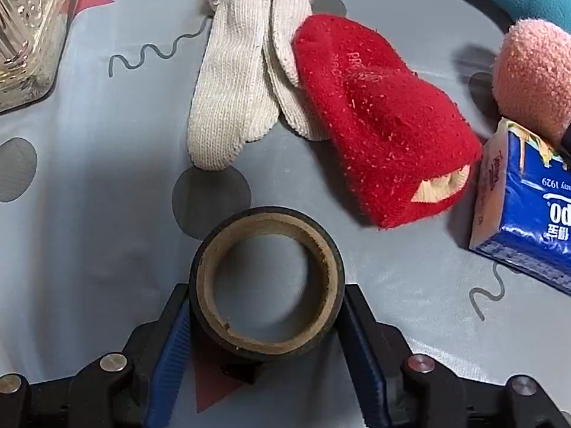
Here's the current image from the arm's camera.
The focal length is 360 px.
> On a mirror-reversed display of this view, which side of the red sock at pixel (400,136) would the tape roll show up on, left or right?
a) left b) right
b) right
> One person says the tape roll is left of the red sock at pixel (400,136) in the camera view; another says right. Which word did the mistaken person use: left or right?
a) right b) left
a) right
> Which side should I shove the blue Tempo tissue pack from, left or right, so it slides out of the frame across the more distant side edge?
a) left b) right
b) right
